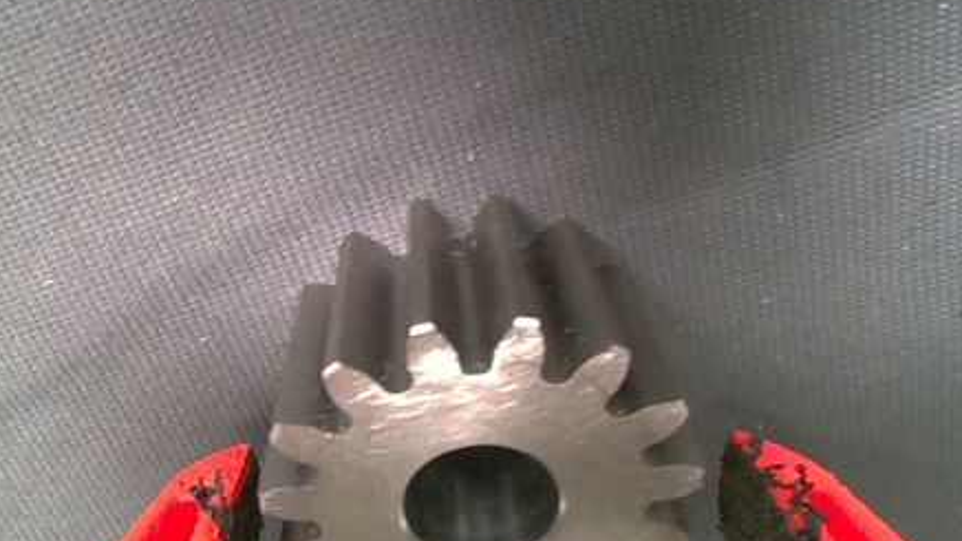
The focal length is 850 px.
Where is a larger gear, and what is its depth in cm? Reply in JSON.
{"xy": [462, 436], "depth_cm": 7.6}
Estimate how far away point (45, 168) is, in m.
0.088
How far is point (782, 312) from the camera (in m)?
0.099
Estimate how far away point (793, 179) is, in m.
0.091
